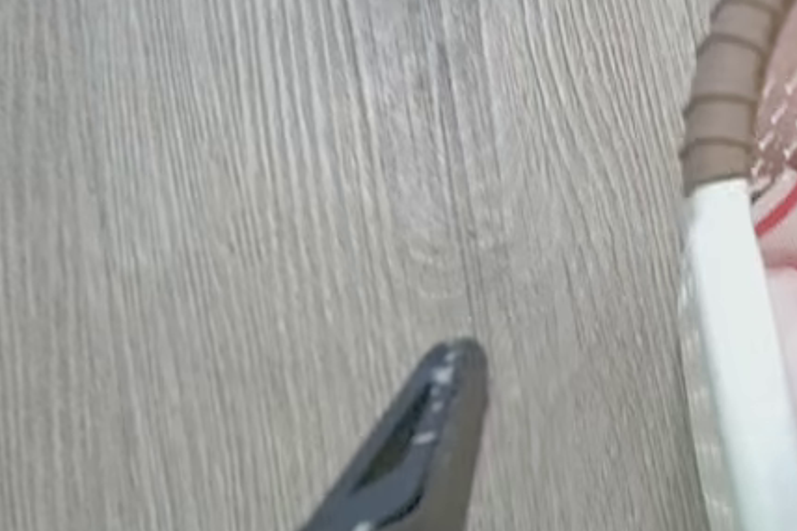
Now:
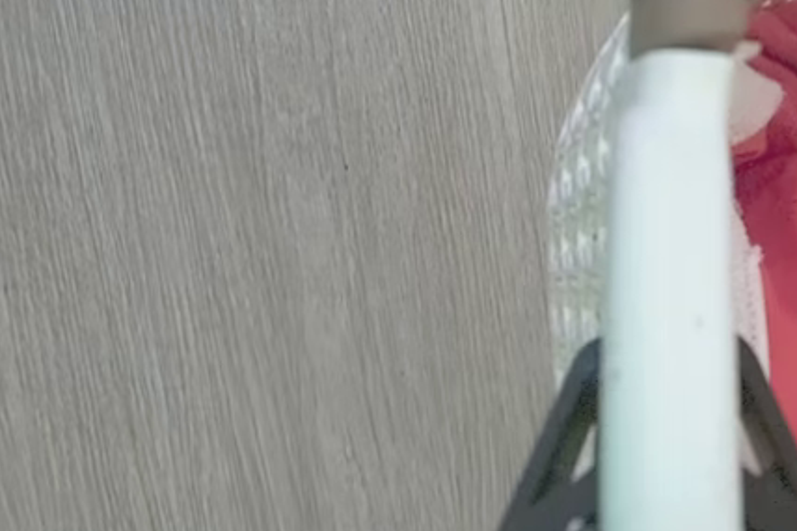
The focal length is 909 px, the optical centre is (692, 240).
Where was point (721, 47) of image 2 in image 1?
moved
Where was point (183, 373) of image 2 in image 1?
out of view
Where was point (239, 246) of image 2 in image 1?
out of view
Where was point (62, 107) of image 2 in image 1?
out of view
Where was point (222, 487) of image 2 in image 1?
out of view
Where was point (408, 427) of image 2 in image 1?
out of view
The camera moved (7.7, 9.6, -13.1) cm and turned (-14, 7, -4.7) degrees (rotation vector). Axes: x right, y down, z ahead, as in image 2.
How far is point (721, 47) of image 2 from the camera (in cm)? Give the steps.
Same point in image 1: it moved, so can't triangulate
Estimated depth: about 8.2 cm
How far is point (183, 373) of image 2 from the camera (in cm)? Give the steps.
Same point in image 1: out of view, so can't triangulate
Estimated depth: about 39.0 cm
